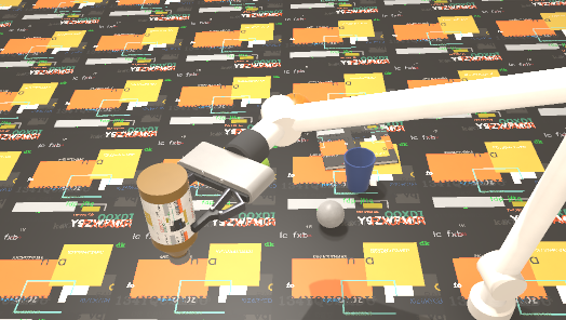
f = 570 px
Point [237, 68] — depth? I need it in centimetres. About 166.1 centimeters
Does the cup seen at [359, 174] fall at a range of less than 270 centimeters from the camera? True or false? True
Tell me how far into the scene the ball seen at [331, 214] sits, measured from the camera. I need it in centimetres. About 114.5 centimeters
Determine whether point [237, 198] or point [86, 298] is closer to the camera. Point [237, 198]
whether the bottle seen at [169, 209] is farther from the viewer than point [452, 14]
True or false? False
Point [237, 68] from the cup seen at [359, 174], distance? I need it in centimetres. About 61.1 centimeters
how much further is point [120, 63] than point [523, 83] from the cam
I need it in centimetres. About 95.9 centimeters
